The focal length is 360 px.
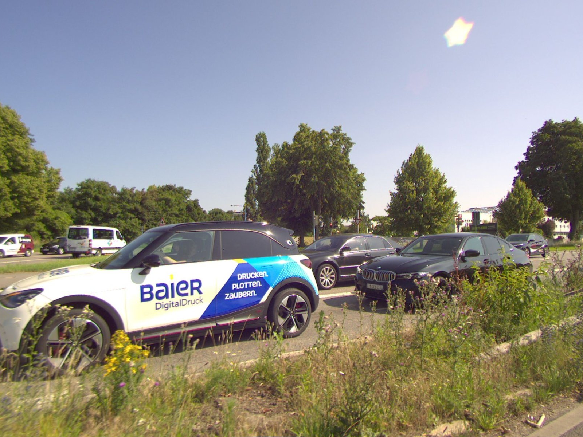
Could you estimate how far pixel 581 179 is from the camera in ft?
155

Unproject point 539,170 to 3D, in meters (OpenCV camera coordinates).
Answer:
(34.20, -6.38, 51.55)

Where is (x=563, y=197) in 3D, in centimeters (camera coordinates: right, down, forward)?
(3538, -266, 4877)

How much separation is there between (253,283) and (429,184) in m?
35.3

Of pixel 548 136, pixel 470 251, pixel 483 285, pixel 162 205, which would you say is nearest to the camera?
pixel 483 285

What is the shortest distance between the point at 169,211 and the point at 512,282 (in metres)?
78.3

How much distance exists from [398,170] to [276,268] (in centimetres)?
3705

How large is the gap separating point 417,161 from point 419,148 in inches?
55.3

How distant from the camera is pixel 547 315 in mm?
4698

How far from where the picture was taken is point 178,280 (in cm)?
427

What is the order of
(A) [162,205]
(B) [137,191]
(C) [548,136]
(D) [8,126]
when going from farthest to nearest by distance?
(A) [162,205] > (B) [137,191] > (C) [548,136] > (D) [8,126]

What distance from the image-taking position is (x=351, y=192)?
38.8 m

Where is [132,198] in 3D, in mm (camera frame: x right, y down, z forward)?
(-30965, -3750, 68074)

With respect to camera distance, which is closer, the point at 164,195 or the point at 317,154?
the point at 317,154

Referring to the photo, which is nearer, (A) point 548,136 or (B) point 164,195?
(A) point 548,136

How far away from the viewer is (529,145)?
5562 cm

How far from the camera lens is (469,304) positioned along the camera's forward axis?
15.5ft

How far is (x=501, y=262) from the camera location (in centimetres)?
457

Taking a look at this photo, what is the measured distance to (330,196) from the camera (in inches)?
1523

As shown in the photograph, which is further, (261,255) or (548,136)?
(548,136)

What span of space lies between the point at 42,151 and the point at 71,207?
27.7 metres

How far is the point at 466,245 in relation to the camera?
837cm

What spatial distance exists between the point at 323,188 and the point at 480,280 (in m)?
32.7
